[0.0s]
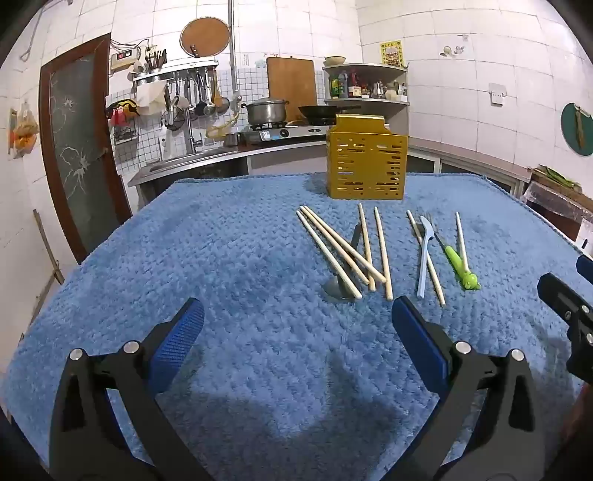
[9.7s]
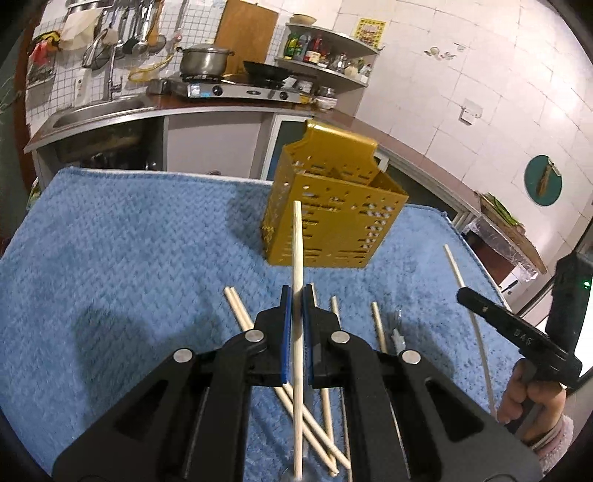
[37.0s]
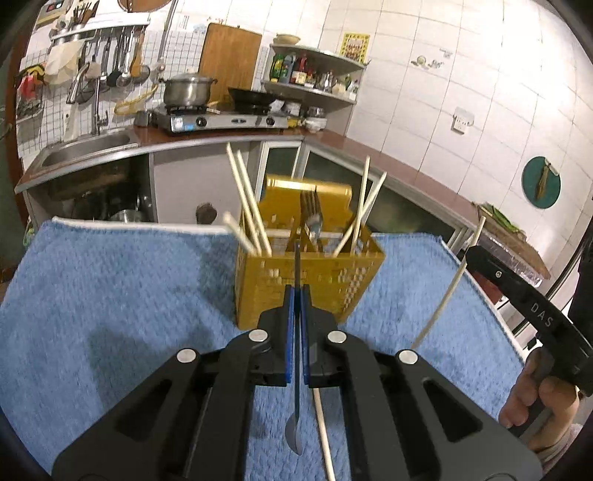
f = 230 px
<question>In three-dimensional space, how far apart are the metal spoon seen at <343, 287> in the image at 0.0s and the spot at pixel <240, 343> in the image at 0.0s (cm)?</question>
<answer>Estimated: 11.1 centimetres.</answer>
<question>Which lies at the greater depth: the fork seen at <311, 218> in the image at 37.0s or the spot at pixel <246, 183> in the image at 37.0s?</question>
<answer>The fork seen at <311, 218> in the image at 37.0s lies farther out.</answer>
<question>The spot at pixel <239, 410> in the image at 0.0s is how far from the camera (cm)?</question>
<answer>The depth is 12.1 centimetres.</answer>
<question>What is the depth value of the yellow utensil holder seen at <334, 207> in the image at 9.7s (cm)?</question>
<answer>Maybe 24.3 centimetres.</answer>
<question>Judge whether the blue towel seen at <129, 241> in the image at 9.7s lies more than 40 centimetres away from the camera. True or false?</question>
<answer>false</answer>
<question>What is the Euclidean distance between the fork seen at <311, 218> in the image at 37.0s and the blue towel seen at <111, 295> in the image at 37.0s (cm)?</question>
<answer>Roughly 28.9 centimetres.</answer>
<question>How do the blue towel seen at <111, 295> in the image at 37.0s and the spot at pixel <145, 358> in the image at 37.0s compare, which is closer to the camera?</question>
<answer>The closer one is the spot at pixel <145, 358> in the image at 37.0s.</answer>
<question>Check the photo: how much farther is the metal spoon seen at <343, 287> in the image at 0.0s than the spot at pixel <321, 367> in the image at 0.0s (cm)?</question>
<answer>Something like 6.8 centimetres.</answer>
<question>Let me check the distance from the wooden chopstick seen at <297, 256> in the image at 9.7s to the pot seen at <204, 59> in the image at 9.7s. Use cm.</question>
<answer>It comes to 112.5 centimetres.</answer>
